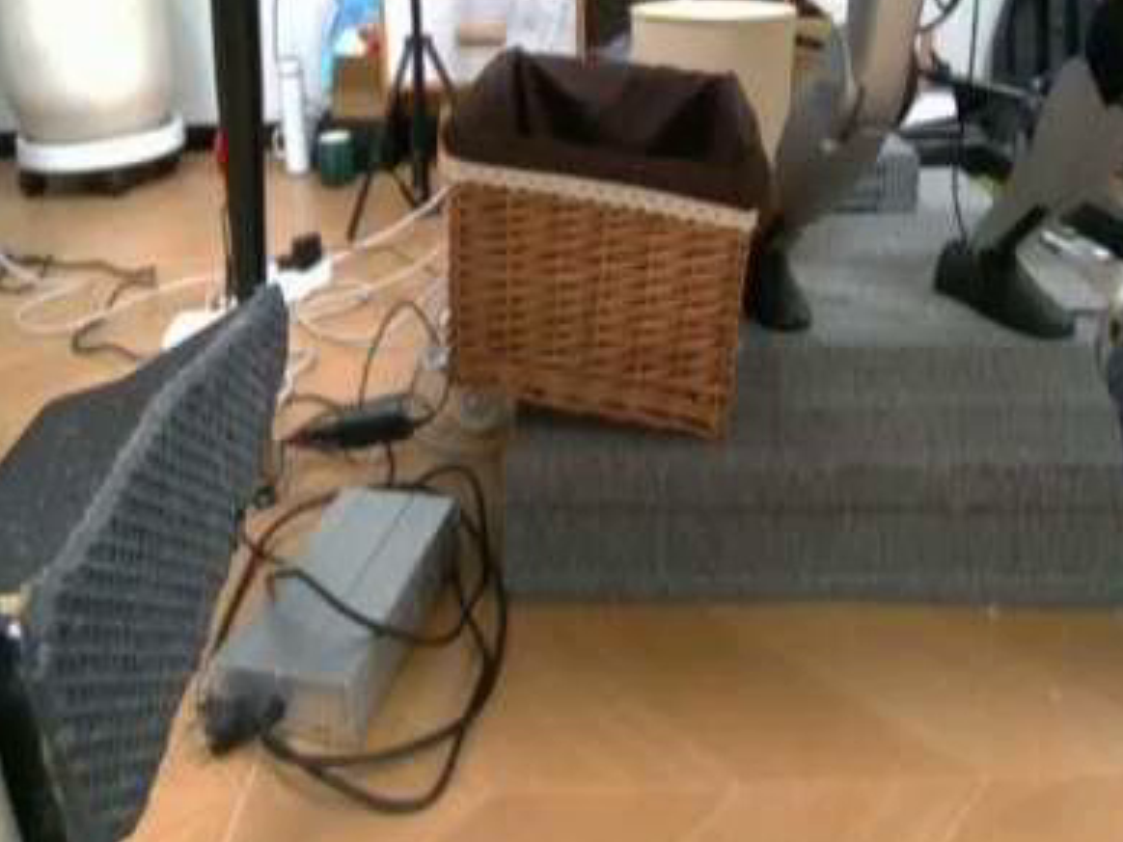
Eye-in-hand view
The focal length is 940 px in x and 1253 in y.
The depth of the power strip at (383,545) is 92.8 cm.
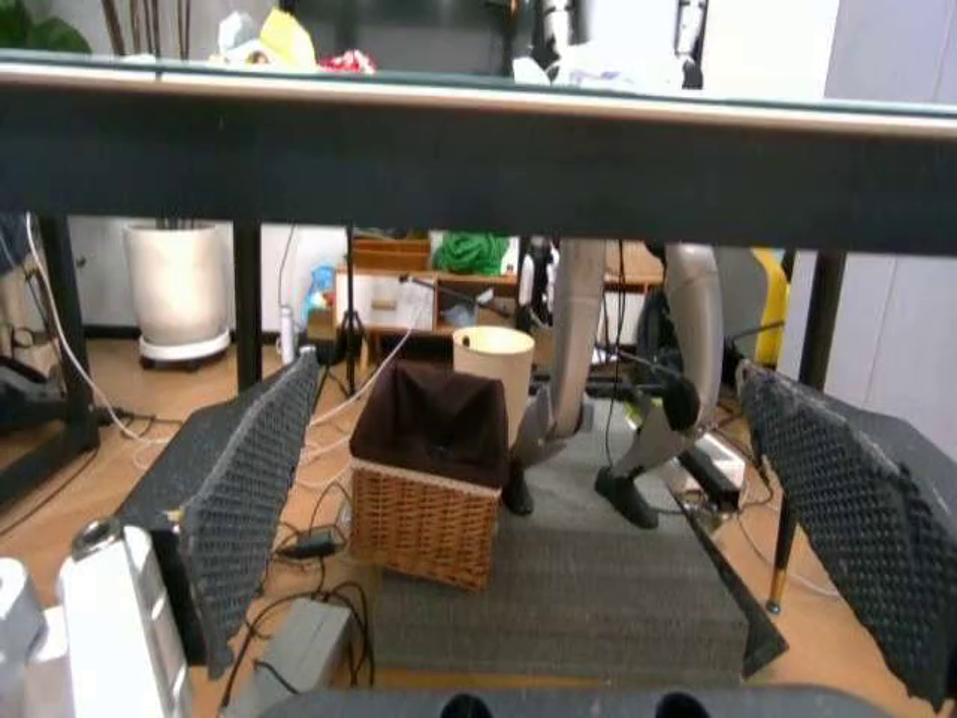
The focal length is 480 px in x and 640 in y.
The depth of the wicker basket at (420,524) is 97.9 cm.
